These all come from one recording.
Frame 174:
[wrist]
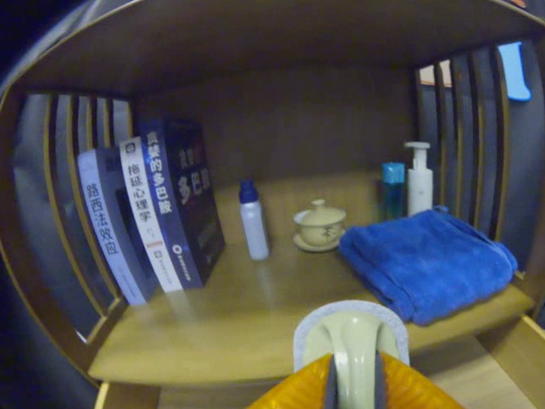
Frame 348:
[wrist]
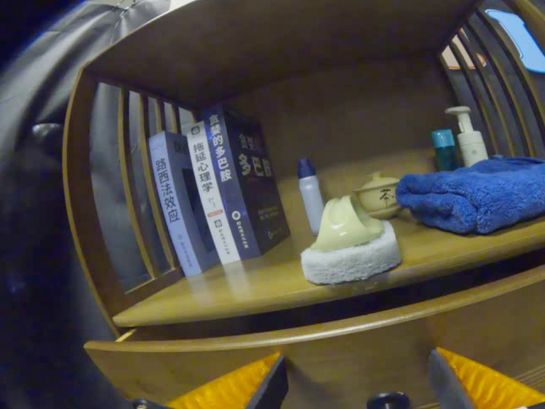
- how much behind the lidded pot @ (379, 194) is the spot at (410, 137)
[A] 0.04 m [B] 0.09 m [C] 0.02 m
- B
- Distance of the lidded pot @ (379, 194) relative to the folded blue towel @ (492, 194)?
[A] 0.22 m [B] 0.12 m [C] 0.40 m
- A
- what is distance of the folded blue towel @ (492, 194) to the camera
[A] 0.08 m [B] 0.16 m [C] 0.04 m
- B
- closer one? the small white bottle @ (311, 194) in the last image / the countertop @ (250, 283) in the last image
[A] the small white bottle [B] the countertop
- B
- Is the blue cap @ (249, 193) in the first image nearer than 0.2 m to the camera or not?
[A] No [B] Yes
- A
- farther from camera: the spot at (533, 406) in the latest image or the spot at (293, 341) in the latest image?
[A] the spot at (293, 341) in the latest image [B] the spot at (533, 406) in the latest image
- A
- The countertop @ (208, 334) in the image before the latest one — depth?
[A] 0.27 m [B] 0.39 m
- A
